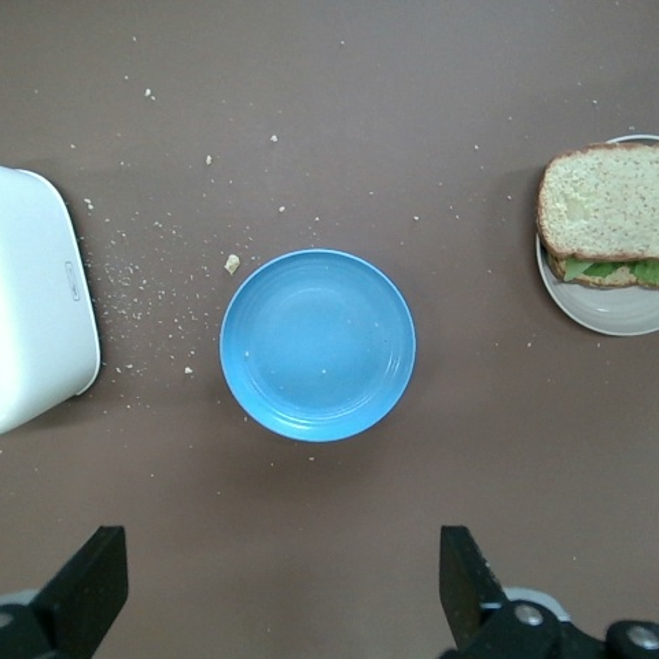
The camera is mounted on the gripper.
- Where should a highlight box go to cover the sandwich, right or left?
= right
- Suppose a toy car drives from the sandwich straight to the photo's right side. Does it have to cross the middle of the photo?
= no
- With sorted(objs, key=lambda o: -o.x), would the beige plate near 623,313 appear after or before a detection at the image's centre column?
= before
